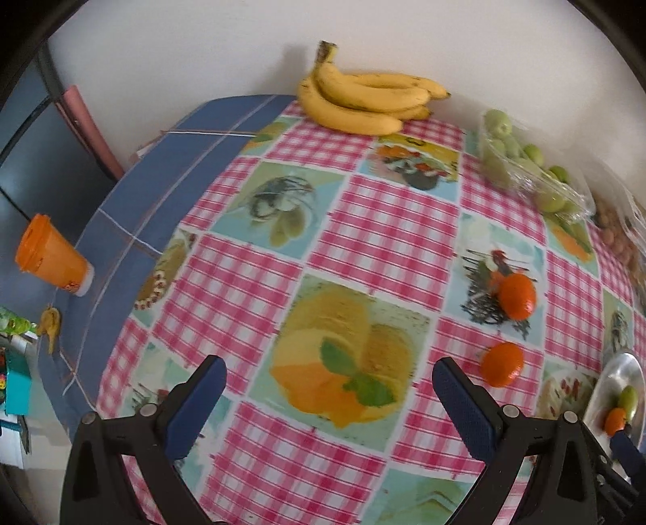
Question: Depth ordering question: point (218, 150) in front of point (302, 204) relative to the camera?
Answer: no

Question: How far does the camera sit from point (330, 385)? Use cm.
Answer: about 17.5cm

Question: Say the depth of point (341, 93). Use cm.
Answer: about 25.8cm

